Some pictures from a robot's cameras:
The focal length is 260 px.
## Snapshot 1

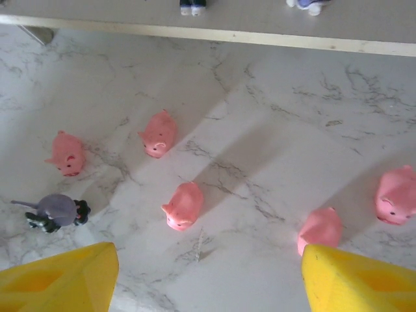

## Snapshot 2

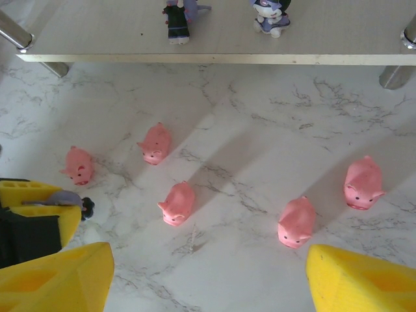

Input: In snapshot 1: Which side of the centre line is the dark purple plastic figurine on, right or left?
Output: left
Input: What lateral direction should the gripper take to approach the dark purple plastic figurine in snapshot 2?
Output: right
